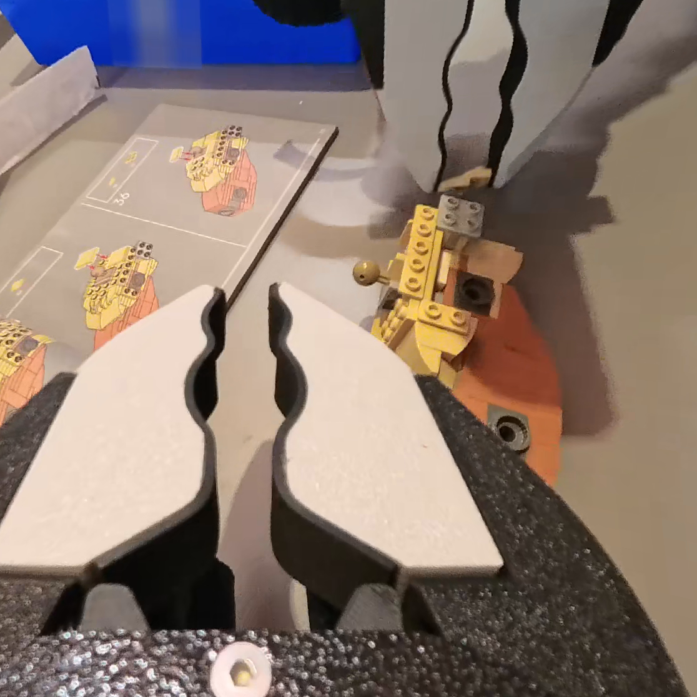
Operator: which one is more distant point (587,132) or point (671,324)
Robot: Point (587,132).
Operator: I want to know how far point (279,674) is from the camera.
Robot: 0.050m.
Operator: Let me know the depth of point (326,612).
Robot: 0.161m.
